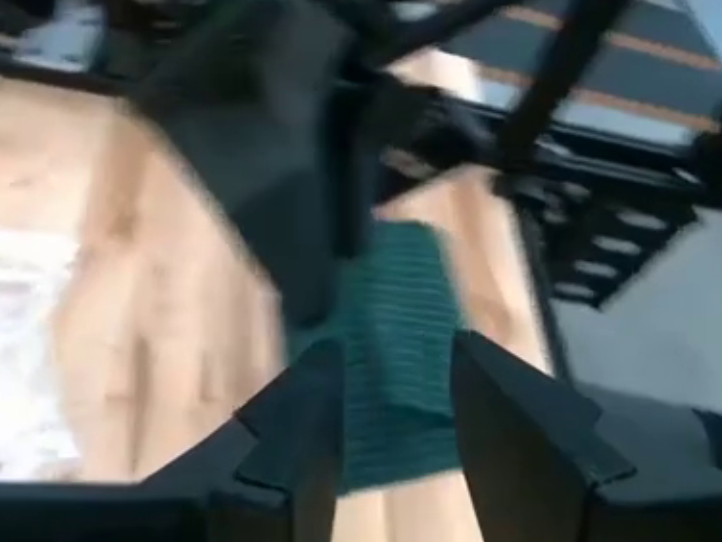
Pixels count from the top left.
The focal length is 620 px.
need distance point (x=35, y=441) to point (x=325, y=273)
Measure in cm.
=> 28.5
Is point (x=433, y=141) or point (x=271, y=446) the nearer one?
=> point (x=271, y=446)
Estimate how far from the lens point (x=35, y=441) is. Measure in cm.
=> 35.1
Camera-to-point (x=325, y=273) range? Measure in cm.
=> 15.2
